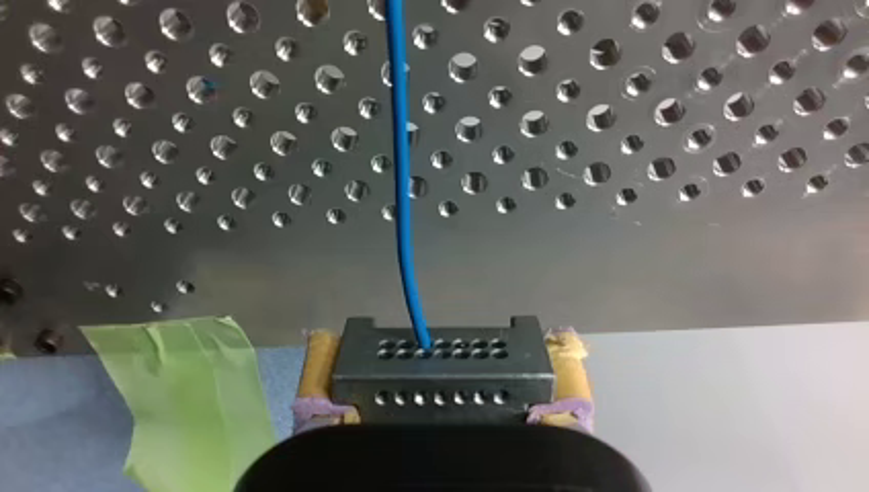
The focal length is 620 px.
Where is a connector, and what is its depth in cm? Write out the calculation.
Position in the image: (441, 374)
Opposite edges: (333, 369), (552, 369)
Apparent size = 552 − 333 = 219 px
True size ≈ 4.0 cm
Distance = focal length × true size ÷ apparent size = 620 × 4.0 ÷ 219 = 11.3 cm
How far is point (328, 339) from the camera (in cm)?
12.5
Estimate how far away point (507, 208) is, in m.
0.21
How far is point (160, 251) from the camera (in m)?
0.23
